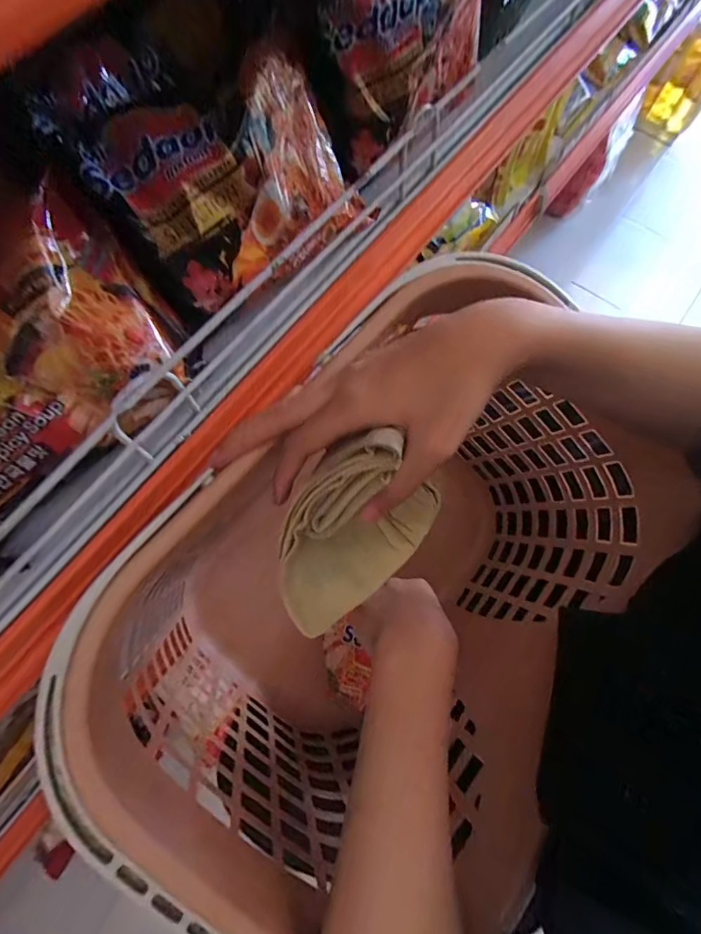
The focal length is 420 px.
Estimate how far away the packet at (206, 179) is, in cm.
21.4
